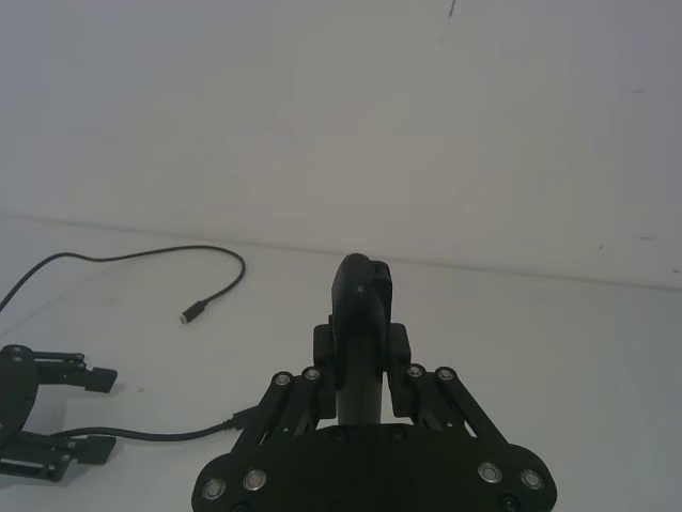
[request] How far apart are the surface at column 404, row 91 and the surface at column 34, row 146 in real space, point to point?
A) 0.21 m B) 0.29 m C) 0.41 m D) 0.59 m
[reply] D) 0.59 m
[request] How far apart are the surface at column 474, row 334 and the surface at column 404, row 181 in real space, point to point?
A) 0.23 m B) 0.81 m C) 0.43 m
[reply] A) 0.23 m
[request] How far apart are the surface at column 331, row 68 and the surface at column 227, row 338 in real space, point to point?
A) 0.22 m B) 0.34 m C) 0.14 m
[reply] B) 0.34 m
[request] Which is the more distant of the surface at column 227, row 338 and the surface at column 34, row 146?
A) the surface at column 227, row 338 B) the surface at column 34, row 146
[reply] B) the surface at column 34, row 146
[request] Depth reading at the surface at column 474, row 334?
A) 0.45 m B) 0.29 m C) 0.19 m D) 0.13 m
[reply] A) 0.45 m
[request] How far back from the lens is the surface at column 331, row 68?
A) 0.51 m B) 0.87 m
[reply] A) 0.51 m
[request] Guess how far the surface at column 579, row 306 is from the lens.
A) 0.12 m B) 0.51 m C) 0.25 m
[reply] B) 0.51 m
